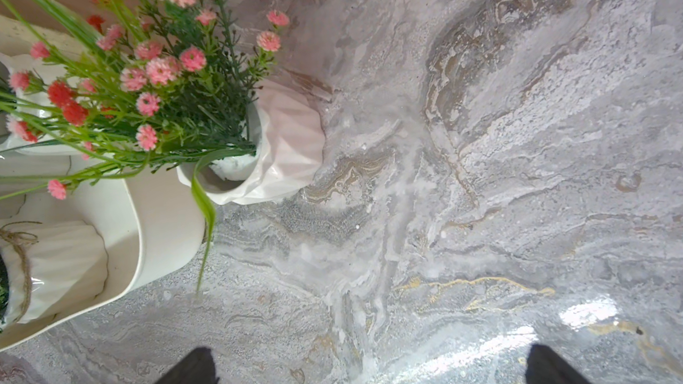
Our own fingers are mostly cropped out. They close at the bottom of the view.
(1) Relative to my gripper, is the white pot at x=267, y=176 on the left or the right? Reply in plain English.
Solution: It's left for the white pot at x=267, y=176.
(2) How far does the arm still need to advance before the fingertips are even with the white pot at x=267, y=176? (Unit: inches) Reply in plain English.
Solution: 5.3 in.
